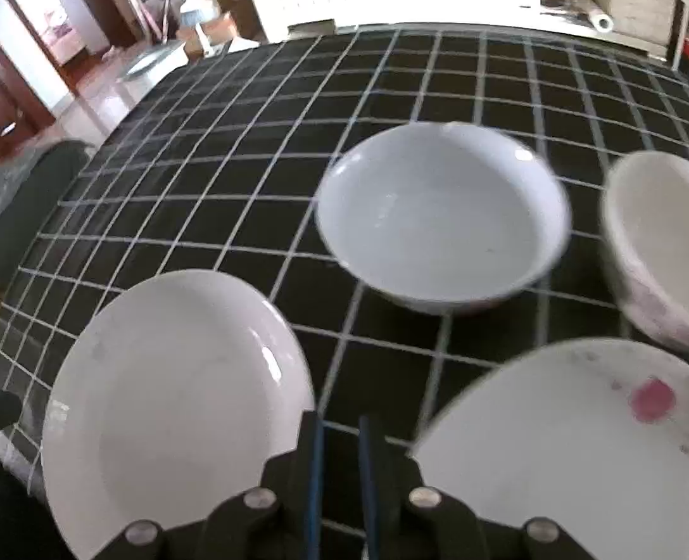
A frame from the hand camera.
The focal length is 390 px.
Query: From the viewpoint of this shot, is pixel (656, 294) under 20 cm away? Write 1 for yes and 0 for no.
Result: 1
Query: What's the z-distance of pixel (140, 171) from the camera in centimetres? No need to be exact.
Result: 36
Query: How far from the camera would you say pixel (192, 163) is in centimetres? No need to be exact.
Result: 34
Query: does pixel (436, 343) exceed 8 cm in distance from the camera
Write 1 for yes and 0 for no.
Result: 1
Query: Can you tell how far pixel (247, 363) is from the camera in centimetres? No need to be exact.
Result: 19
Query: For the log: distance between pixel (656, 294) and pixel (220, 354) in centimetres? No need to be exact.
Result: 21
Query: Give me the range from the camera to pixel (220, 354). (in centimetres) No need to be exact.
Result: 20
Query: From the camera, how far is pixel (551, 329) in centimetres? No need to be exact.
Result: 18
